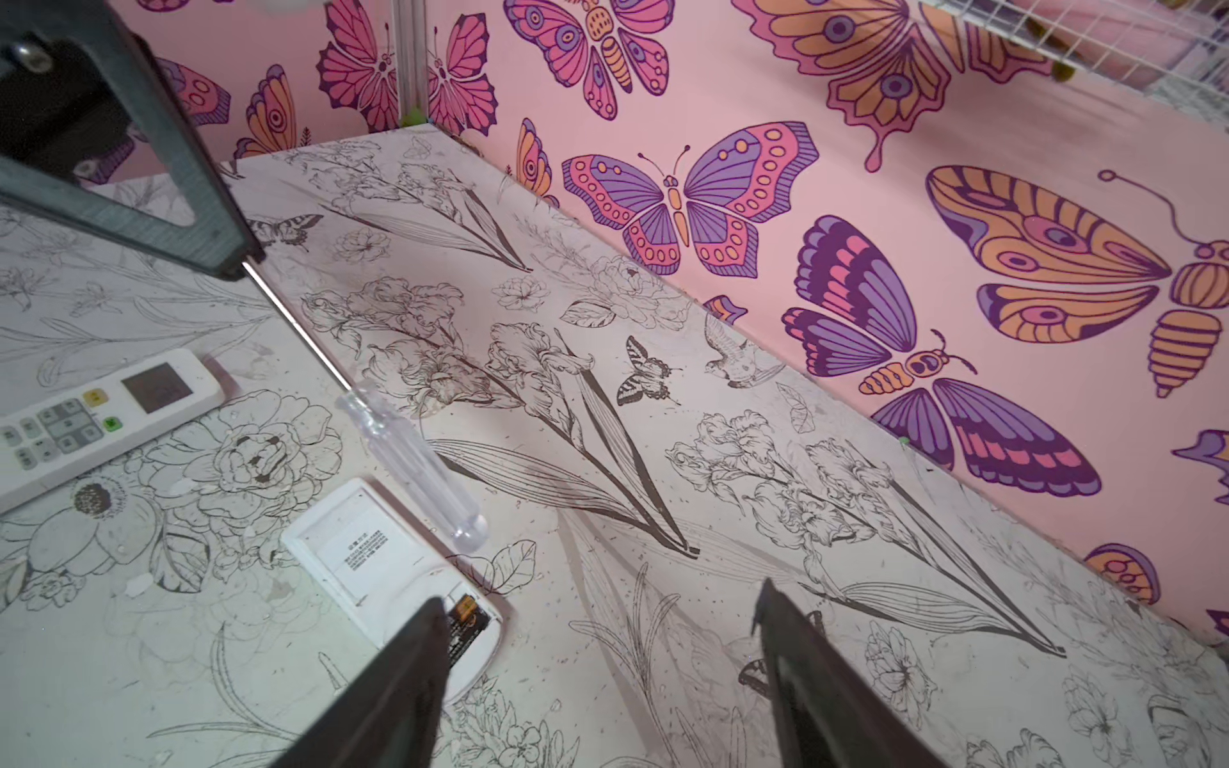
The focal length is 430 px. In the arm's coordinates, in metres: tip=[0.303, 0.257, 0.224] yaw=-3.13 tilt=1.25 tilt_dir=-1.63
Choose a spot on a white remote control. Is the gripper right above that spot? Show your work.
White remote control: at (91, 422)
Going straight down, the gripper lands at: (515, 749)
Gap right in the image ≈ -0.291 m
Gap up in the image ≈ 0.146 m
Image right, in the arm's axes = (cos(yaw), sin(yaw)) = (cos(-3.13), sin(-3.13)) = (-1.000, -0.012)
Image up, in the arm's axes = (-sin(yaw), cos(yaw)) = (0.012, -1.000)
Move = gap right * image right + gap up * image up = -0.291 * (-1.000, -0.012) + 0.146 * (0.012, -1.000) = (0.293, -0.143) m
Target = tip + move = (0.303, 0.257) + (0.293, -0.143) = (0.596, 0.114) m
Distance to move = sqrt(0.293^2 + (-0.143)^2) = 0.326 m
Lined up (within 0.02 m)? 0.326 >= 0.02, so no
